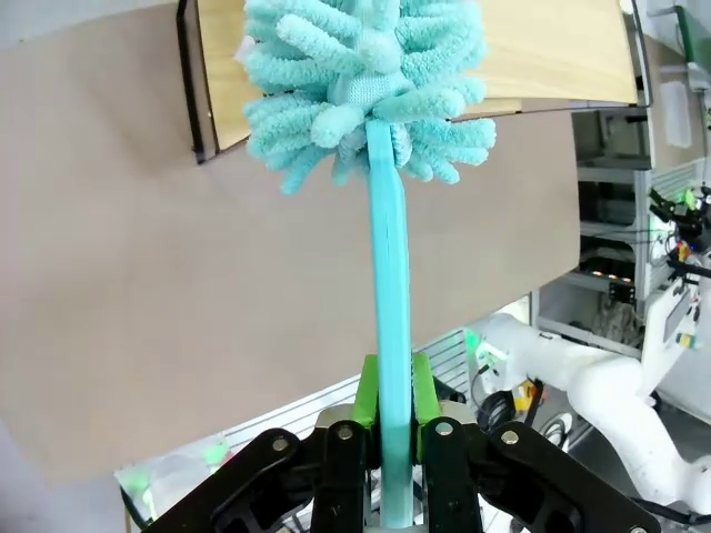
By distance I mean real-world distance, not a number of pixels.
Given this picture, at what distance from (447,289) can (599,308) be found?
9.201ft

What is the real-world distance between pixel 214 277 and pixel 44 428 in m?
0.341

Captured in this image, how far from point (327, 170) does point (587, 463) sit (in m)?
3.445

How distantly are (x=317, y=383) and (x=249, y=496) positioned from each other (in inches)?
21.26

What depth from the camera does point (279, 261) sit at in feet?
1.789

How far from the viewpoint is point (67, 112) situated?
1.213 feet

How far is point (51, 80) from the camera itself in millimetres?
348

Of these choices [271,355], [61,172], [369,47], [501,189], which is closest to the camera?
[369,47]

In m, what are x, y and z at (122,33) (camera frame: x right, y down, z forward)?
(-0.292, -0.299, 0.379)

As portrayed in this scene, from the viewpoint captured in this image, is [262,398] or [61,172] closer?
[61,172]

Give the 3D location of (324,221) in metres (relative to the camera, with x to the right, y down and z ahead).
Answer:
(-0.045, -0.073, 0.566)

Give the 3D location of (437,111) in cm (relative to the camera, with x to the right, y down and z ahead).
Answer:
(2.3, -4.7, 10.8)

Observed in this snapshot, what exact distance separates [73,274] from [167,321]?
0.456 ft

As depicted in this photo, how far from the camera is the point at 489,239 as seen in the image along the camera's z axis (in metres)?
0.731

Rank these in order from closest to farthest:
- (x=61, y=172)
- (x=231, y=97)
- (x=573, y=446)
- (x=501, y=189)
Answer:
(x=231, y=97) < (x=61, y=172) < (x=501, y=189) < (x=573, y=446)

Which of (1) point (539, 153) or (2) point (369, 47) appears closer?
(2) point (369, 47)

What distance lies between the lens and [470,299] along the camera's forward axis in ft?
2.417

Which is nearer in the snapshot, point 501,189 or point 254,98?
point 254,98

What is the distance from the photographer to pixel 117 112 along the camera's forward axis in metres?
0.403

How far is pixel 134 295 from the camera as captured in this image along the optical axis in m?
0.457

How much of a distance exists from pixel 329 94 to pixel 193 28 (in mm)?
446

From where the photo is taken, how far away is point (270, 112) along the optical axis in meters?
0.122

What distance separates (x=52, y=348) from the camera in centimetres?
40.9
